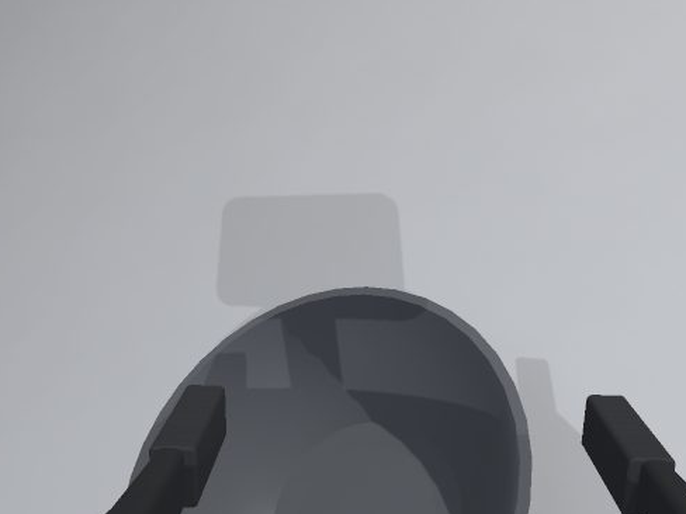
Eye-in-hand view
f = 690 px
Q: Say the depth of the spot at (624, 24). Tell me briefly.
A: The spot at (624, 24) sits about 12.6 inches away.
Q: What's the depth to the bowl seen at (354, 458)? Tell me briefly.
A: Close to 9.3 inches.
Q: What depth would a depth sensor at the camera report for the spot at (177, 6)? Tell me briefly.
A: It's roughly 20.7 inches from the lens.
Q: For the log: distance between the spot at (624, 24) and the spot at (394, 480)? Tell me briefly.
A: It comes to 9.3 inches.
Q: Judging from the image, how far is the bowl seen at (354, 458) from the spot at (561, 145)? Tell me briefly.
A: Just about 6.1 inches.
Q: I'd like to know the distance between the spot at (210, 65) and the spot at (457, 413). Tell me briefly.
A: The distance is about 12.4 inches.
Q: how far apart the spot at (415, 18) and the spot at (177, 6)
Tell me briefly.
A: Just about 8.6 inches.
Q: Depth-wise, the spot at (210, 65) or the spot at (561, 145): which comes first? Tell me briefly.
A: The spot at (561, 145), I think.
